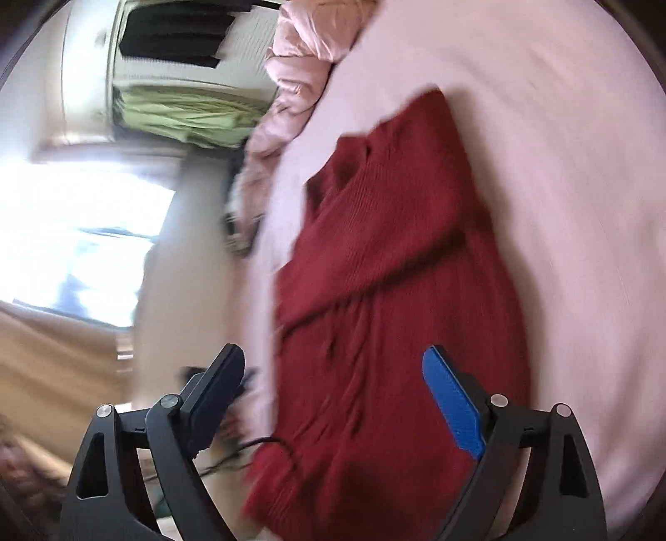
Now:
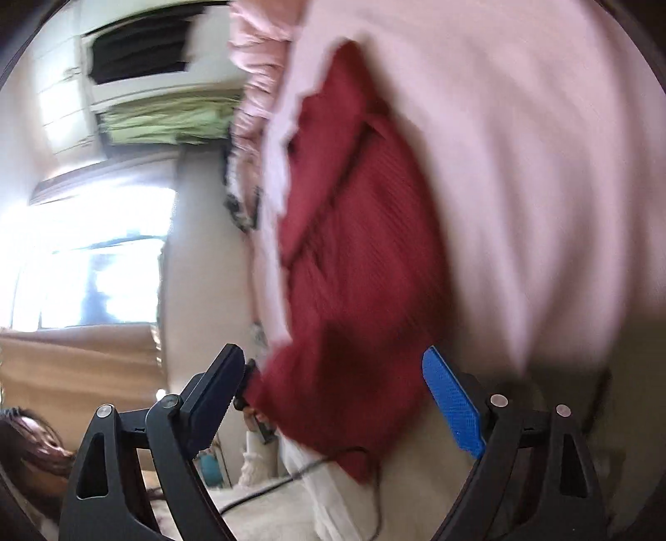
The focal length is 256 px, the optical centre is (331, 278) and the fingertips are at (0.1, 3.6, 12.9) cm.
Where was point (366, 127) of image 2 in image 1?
[457, 237]
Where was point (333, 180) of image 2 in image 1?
[383, 274]
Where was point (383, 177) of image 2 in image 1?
[462, 305]
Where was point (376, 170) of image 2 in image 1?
[452, 292]
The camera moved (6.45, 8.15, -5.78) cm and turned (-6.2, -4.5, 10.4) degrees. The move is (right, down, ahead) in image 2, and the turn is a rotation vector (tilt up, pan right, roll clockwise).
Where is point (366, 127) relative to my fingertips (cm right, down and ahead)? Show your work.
Same point in image 1: (457, 237)
Lens distortion: large, but it mostly cancels out here
With the camera's turn undone = (457, 237) rotated by (6.2, 4.5, -10.4) degrees = (474, 180)
Disparity in x = 474 − 366 = 108 px
Pixels from centre = 474 − 331 = 143 px
Depth = (focal length × move right − pixels from centre × move ahead) ÷ disparity = (256 × 6.45 − 143 × (-5.78)) ÷ 108 = (1651.2 − (-826.54)) ÷ 108 = 2477.74 ÷ 108 = 22.9 cm
Right of the camera ≈ 3.6 cm
Down from the camera ≈ -15.6 cm
Offset = (right, down, depth) − fingertips = (3.6, -15.6, 22.9) − (0.1, 3.6, 12.9) = (3.5, -19.2, 10.0) cm
Between the fingers? no
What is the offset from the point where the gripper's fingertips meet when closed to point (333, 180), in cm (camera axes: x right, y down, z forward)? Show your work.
Same point in image 1: (383, 274)
Lens distortion: small
With the camera's turn undone = (383, 274) rotated by (6.2, 4.5, -10.4) degrees = (401, 234)
Disparity in x = 401 − 333 = 68 px
Pixels from centre = 401 − 331 = 70 px
Depth = (focal length × move right − pixels from centre × move ahead) ÷ disparity = (256 × 6.45 − 70 × (-5.78)) ÷ 68 = (1651.2 − (-404.6)) ÷ 68 = 2055.8 ÷ 68 = 30.2 cm
Right of the camera ≈ 0.3 cm
Down from the camera ≈ -12.2 cm
Offset = (right, down, depth) − fingertips = (0.3, -12.2, 30.2) − (0.1, 3.6, 12.9) = (0.2, -15.8, 17.3) cm
Between the fingers? no
